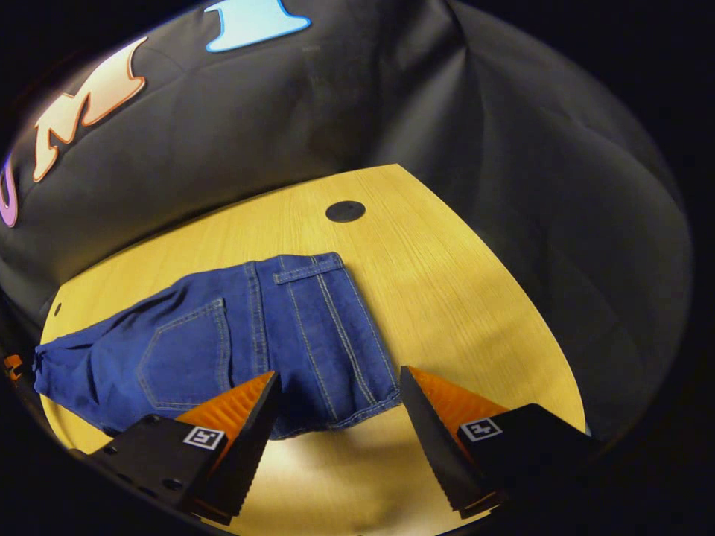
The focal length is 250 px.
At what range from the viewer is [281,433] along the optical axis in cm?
12.5

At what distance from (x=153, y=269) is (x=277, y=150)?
31.3 centimetres

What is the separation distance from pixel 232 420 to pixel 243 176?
0.42m

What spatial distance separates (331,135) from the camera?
363 mm

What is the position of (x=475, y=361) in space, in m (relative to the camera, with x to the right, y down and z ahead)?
(0.099, 0.086, 0.166)

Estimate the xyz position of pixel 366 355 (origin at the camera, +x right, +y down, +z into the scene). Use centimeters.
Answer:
(0.8, 7.8, 17.7)

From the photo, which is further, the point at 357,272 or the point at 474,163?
the point at 474,163

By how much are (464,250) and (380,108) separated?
325mm

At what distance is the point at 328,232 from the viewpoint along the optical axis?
296 mm

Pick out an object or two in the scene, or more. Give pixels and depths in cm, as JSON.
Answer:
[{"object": "grommet", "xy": [345, 211], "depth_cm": 32.5}, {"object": "back pocket", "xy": [188, 350], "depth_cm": 17.5}, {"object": "jeans", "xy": [307, 320], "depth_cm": 19.5}]

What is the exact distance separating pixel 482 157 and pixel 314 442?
0.58m

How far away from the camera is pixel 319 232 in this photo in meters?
0.30

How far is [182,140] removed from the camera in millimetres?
260

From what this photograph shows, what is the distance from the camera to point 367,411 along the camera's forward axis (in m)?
0.14

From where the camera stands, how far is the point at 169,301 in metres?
0.22

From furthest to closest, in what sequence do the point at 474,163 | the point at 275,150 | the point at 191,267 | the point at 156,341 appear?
the point at 474,163, the point at 275,150, the point at 191,267, the point at 156,341

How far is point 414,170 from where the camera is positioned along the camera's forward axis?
1.497 feet

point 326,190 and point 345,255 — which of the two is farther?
point 326,190
